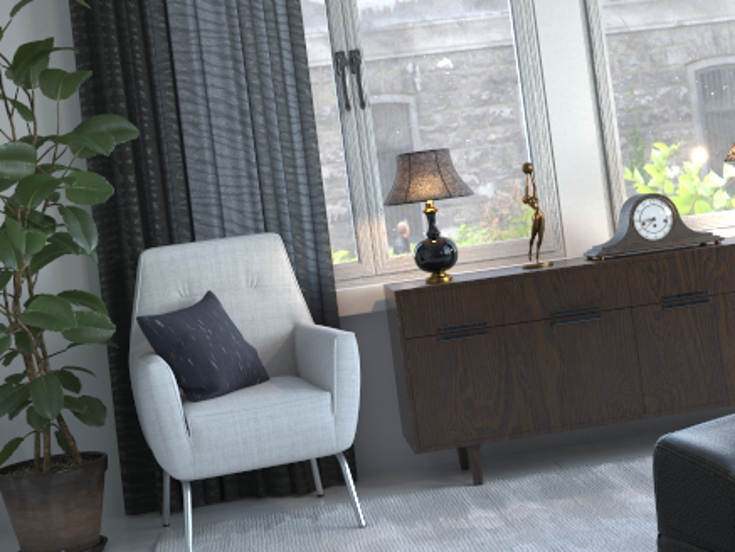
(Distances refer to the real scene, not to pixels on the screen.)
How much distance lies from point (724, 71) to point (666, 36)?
0.75 ft

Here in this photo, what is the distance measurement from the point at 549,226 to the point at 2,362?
1772 millimetres

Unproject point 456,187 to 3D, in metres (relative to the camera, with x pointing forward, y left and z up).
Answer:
(4.43, -0.27, 0.26)

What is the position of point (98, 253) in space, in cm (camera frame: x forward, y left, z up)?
(470, 83, 7)

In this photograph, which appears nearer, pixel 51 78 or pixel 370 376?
pixel 51 78

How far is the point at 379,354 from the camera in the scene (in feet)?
16.0

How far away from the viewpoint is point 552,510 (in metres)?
4.00

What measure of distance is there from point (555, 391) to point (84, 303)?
141 cm

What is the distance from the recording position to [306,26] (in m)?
4.84

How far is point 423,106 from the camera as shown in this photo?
4.87 meters

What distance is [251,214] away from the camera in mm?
4666

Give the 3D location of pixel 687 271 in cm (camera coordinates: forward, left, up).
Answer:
(444, -96, 1)

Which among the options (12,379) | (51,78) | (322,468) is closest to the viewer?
(51,78)

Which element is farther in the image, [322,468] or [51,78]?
[322,468]

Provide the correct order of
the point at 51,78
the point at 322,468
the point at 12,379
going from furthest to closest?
the point at 322,468, the point at 12,379, the point at 51,78

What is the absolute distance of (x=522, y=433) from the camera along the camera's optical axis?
443 cm

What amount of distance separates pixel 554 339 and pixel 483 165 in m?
0.75

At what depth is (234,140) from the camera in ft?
15.3

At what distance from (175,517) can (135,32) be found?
1.49 m

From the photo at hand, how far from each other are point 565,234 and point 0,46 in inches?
75.5

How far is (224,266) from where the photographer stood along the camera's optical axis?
454 cm

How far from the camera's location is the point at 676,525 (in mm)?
2403
